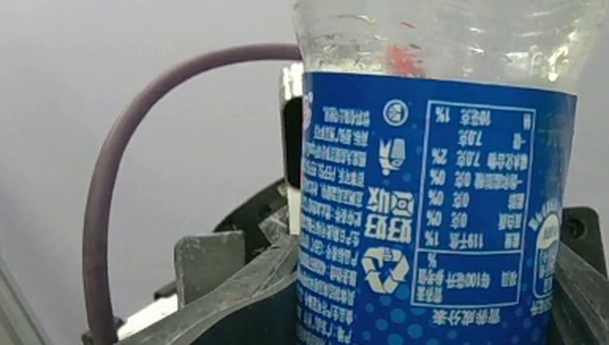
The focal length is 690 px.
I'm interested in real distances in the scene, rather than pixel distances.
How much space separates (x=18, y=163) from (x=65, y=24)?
0.15 metres

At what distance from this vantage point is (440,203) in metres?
0.09

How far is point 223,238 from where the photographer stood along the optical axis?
9.11 inches

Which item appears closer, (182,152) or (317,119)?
(317,119)

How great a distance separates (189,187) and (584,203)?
1.433 feet

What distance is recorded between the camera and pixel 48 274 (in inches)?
30.77

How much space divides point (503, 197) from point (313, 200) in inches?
1.03

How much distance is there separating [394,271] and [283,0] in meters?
0.68

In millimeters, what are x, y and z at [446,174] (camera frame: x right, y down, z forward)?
(18, 0, 86)

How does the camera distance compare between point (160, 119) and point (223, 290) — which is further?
point (160, 119)

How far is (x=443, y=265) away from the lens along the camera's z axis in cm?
8.7

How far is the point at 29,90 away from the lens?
0.77 m

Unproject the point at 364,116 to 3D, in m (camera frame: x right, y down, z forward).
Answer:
(0.008, -0.007, 0.089)

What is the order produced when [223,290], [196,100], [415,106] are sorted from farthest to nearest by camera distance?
[196,100], [223,290], [415,106]

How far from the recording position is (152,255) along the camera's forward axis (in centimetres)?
77.7

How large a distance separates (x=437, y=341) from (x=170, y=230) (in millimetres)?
705

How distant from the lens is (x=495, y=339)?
0.09 meters

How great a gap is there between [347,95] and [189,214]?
0.69 metres

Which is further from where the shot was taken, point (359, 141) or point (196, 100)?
point (196, 100)

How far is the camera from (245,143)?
0.76m

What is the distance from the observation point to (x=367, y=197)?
0.292 ft

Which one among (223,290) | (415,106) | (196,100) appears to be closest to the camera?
(415,106)

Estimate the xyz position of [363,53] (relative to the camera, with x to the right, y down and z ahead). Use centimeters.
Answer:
(0.8, -1.6, 9.2)
